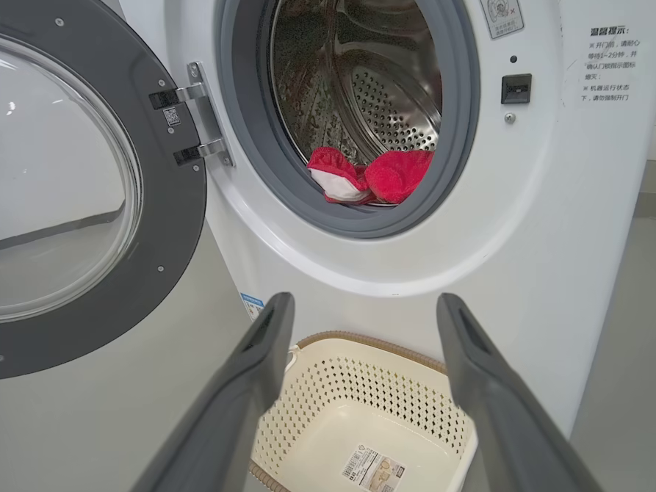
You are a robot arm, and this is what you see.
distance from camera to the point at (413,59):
27 inches
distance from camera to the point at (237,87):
19 inches
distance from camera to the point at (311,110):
30 inches
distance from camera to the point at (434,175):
14 inches
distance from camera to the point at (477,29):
11 inches
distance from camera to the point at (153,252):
20 inches
